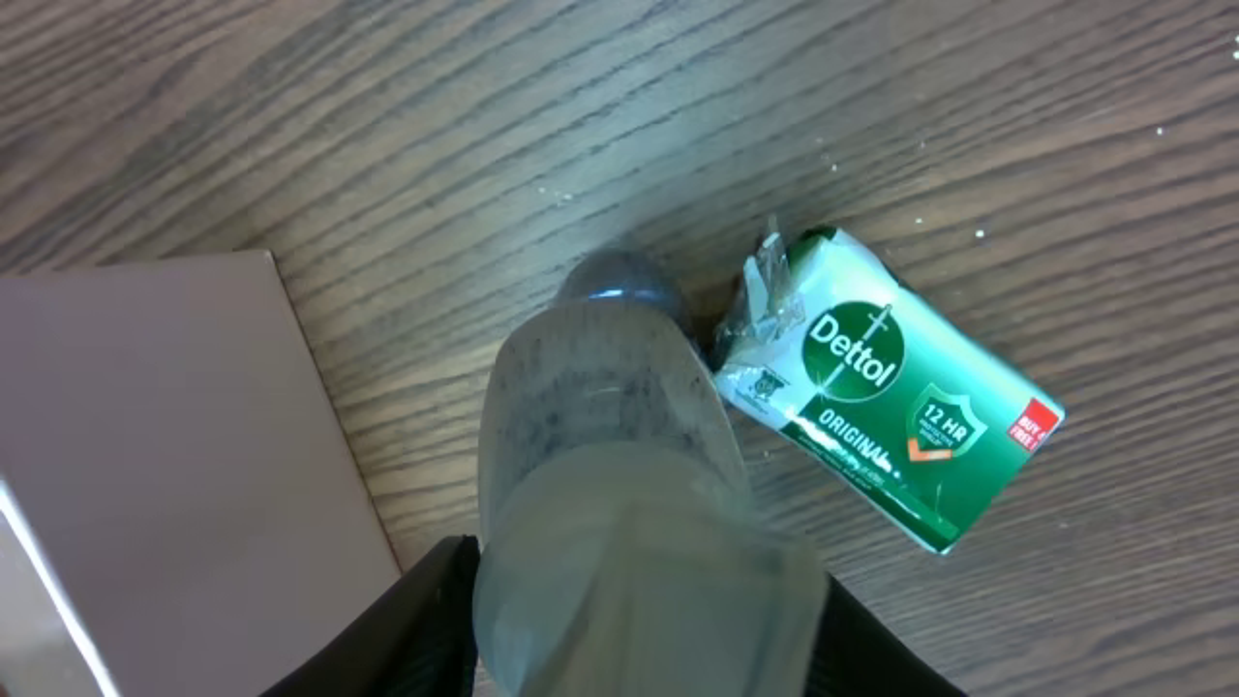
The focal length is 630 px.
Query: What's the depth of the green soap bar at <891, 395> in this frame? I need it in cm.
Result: Approximately 17.2 centimetres.
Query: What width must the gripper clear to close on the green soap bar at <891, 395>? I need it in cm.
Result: Approximately 5.2 centimetres.
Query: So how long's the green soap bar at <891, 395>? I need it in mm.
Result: Approximately 94 millimetres.
